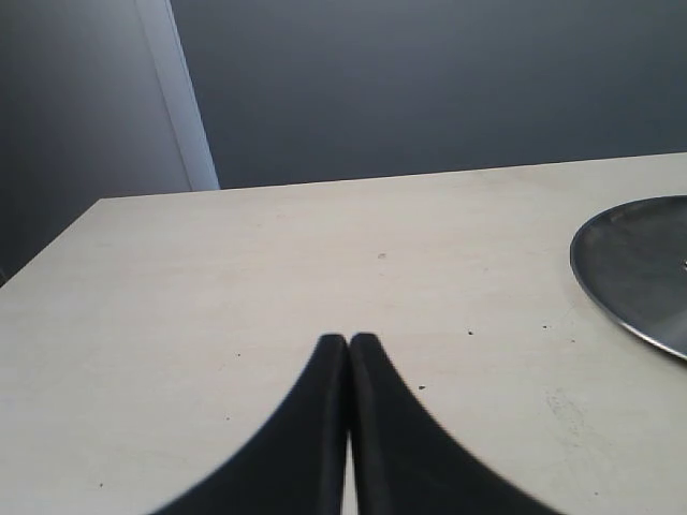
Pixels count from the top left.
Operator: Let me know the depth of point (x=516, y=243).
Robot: Looks like 20.7 in.
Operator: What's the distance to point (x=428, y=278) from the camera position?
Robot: About 19.2 in.
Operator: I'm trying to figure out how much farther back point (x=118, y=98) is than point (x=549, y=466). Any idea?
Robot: That's about 26.5 in.
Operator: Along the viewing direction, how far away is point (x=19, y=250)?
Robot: Somewhere near 43.4 in.
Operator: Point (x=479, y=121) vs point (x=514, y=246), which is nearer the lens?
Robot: point (x=514, y=246)
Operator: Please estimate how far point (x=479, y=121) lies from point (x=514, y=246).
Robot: Roughly 20.6 in in a straight line.
